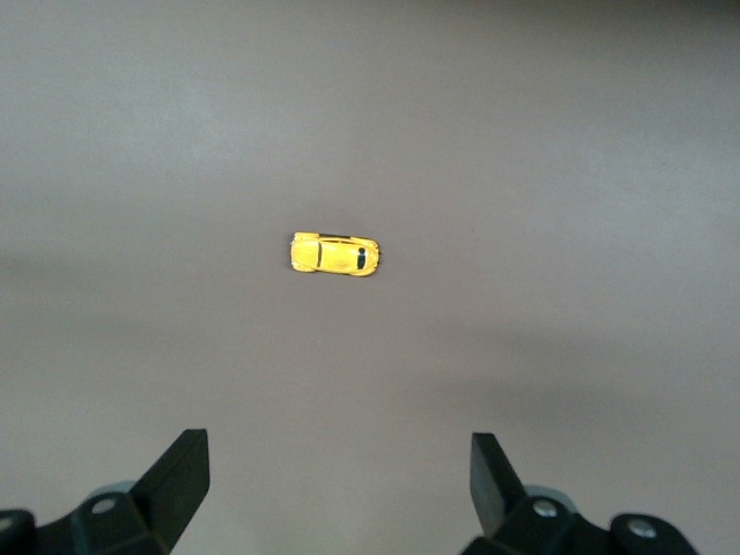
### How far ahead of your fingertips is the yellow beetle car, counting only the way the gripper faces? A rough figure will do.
approximately 0.37 meters

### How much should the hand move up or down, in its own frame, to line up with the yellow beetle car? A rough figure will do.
0.05 meters up

